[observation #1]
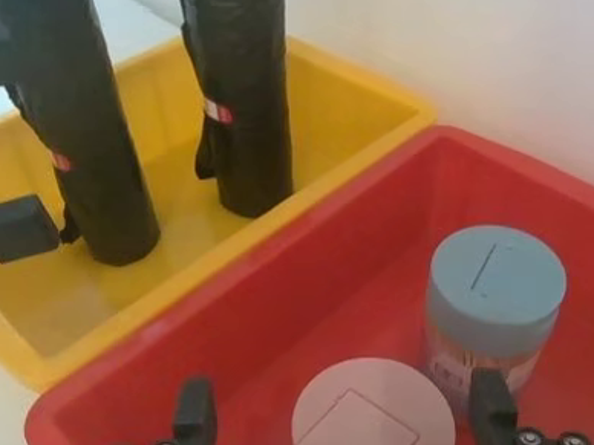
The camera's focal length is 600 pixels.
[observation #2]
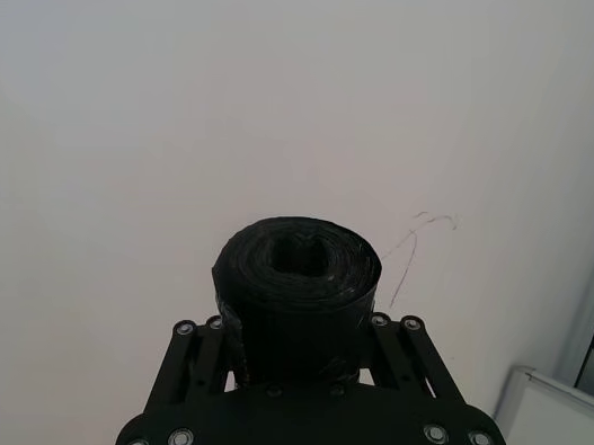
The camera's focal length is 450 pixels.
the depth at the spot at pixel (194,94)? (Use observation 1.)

about 40.8 cm

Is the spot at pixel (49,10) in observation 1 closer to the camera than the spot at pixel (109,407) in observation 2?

yes

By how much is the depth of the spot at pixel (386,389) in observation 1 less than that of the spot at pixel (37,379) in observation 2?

15.5 cm

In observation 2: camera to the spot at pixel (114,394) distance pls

about 38.2 cm

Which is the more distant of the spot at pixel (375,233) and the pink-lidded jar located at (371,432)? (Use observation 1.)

the spot at pixel (375,233)

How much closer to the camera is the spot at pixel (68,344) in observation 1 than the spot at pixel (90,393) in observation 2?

6.7 cm

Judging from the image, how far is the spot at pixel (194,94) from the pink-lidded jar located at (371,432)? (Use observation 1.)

about 29.2 cm

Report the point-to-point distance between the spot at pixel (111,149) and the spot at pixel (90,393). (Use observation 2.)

about 20.8 cm

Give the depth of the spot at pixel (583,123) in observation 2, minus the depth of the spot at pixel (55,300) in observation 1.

43.4 cm

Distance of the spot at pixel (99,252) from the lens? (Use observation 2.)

about 34.1 cm

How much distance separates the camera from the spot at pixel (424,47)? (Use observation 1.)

about 36.7 cm

